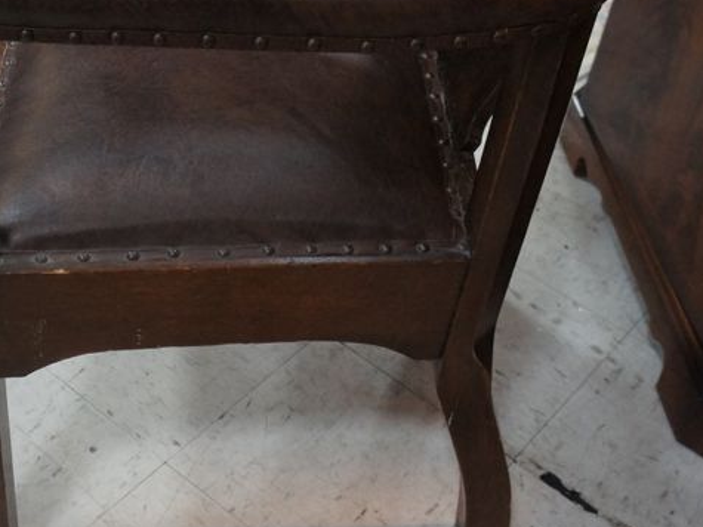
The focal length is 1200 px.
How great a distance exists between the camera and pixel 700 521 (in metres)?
1.45

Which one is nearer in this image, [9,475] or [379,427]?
[9,475]

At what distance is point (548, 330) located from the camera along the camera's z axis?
166cm

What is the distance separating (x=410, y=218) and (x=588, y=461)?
0.57m

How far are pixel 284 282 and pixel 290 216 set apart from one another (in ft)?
0.19

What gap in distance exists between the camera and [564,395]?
1.57 metres

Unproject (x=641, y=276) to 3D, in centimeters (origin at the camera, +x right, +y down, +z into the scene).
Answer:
(40, 2, 169)

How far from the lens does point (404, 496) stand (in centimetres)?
141

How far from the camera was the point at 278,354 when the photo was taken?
156 cm

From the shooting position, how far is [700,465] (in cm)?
152

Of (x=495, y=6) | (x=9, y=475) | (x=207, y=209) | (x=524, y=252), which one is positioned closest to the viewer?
(x=495, y=6)

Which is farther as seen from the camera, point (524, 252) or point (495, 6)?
point (524, 252)

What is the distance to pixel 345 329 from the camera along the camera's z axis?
3.61 feet

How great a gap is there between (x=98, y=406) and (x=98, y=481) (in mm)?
118

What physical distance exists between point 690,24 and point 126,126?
2.72 ft

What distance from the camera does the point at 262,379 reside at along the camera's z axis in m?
1.52

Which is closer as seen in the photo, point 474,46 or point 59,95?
point 474,46

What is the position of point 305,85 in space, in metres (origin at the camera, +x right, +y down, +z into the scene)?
(-0.04, -0.17, 1.15)

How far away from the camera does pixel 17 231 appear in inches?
38.3

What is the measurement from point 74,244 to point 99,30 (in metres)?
0.24

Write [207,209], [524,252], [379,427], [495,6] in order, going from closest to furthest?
1. [495,6]
2. [207,209]
3. [379,427]
4. [524,252]

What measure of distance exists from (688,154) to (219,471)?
726 mm

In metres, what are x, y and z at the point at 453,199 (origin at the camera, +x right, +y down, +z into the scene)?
(0.09, -0.06, 1.08)
